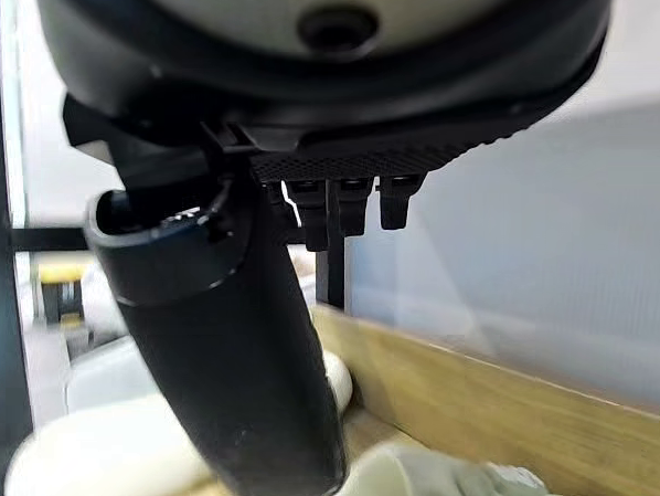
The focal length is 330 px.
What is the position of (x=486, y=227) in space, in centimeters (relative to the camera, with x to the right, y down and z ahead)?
(9.8, -1.3, 21.3)

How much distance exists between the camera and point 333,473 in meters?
0.089

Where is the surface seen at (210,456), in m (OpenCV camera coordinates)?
(-0.028, 0.048, 0.076)

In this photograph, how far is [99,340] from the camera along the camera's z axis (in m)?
0.274

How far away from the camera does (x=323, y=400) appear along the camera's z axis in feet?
0.268

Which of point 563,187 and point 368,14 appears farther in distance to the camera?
point 563,187

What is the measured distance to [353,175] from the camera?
82 millimetres

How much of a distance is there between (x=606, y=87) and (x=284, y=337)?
0.622 feet

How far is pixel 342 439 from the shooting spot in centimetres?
9.4

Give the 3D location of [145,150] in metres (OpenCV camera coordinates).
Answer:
(-0.030, -0.016, 0.054)

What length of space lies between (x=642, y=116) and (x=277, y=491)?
204mm

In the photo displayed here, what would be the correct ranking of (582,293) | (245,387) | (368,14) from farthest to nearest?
(582,293) > (245,387) > (368,14)

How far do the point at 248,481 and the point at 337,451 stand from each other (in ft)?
0.077

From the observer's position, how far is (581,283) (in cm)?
17.5

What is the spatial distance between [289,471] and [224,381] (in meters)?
0.036

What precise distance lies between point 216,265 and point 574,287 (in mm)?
191

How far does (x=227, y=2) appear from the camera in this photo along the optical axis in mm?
40

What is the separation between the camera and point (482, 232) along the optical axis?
214mm

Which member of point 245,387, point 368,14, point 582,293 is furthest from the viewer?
point 582,293

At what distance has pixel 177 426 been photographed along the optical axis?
0.679 ft

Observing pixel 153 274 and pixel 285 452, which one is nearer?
pixel 153 274

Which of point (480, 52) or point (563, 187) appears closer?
point (480, 52)

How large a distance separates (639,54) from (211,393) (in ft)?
0.696
